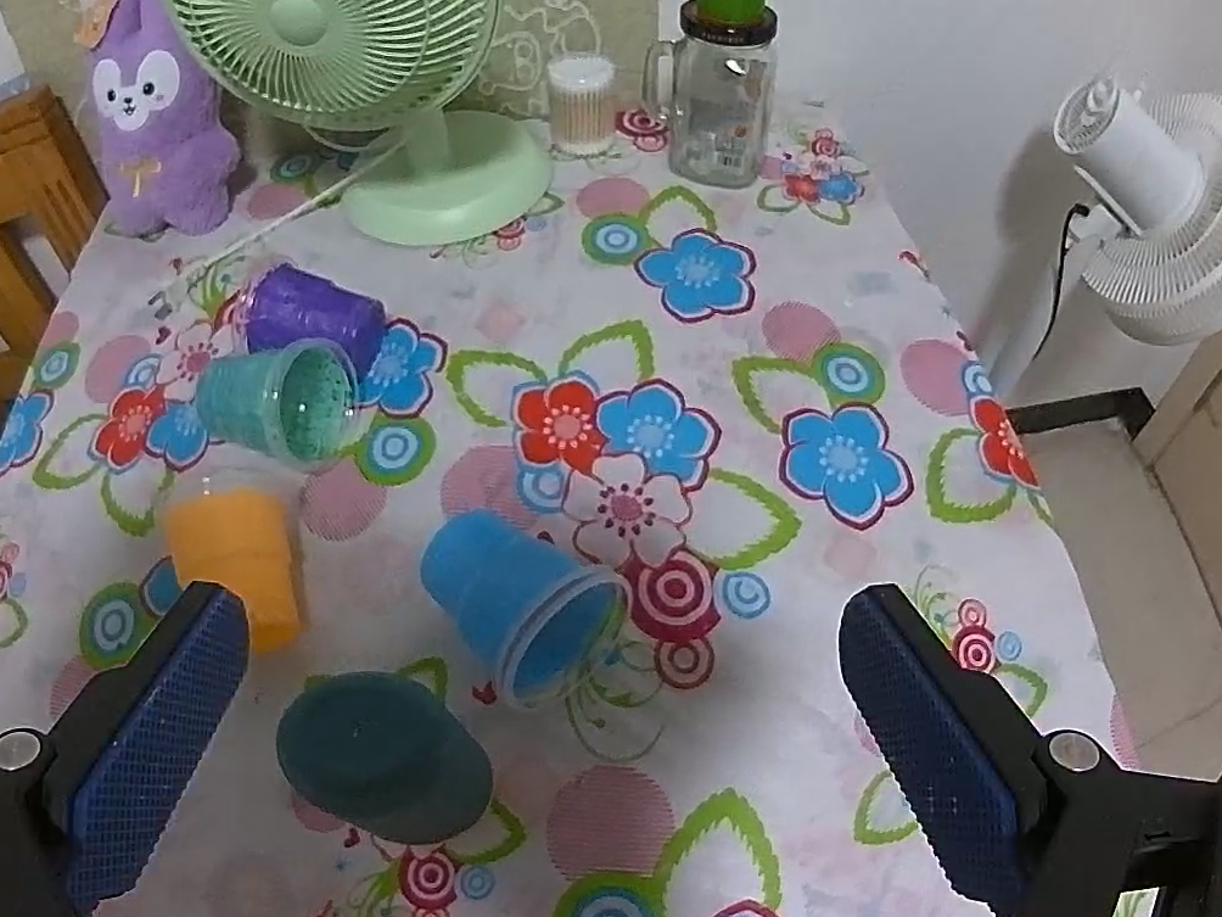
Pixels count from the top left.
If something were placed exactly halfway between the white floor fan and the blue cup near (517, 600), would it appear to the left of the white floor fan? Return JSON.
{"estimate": "yes"}
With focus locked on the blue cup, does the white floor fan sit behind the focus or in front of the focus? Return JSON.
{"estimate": "behind the focus"}
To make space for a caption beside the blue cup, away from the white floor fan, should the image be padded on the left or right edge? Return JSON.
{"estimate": "left"}
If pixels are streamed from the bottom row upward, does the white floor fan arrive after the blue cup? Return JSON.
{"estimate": "yes"}
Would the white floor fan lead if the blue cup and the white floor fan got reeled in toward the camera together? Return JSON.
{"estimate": "no"}
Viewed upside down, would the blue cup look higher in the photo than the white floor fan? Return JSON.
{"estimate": "yes"}
